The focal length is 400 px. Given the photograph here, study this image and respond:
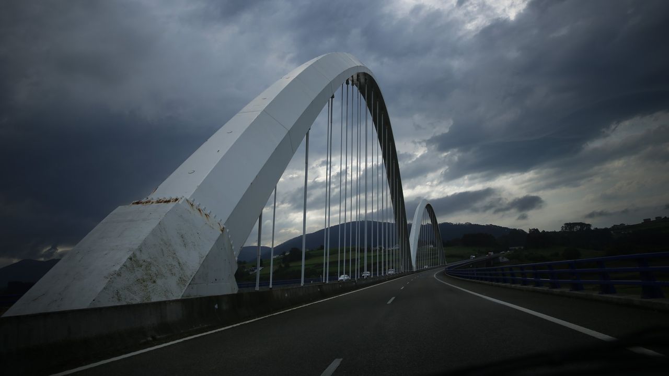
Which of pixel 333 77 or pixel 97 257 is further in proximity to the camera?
pixel 333 77

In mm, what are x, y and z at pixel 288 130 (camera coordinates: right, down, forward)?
(-1518, -1917, 13188)

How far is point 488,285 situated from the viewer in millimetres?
19438

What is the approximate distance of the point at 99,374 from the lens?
4.12m

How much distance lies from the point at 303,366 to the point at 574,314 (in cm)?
508

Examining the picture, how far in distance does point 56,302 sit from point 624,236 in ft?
112

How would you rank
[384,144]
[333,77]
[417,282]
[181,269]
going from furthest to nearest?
[384,144] → [417,282] → [333,77] → [181,269]

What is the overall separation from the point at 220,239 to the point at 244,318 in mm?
1867

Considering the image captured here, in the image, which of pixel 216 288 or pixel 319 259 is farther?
pixel 319 259

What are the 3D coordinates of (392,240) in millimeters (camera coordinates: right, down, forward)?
(6605, 6008, 45438)

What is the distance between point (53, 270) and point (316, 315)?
203 inches

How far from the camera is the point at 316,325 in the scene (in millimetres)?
7281

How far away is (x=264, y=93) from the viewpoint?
14.0 meters

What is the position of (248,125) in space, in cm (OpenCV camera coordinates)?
(-252, -185, 1165)

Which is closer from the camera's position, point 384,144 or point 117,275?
point 117,275

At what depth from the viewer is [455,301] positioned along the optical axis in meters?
10.9

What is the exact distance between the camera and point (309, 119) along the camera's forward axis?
1484cm

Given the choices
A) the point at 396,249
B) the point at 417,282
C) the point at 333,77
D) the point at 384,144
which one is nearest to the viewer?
the point at 333,77

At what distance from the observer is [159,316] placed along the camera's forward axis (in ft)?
20.9

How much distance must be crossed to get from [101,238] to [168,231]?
115 cm

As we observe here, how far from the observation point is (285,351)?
5.01 meters

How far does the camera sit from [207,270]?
8.50 meters

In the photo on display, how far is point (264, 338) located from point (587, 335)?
4328mm
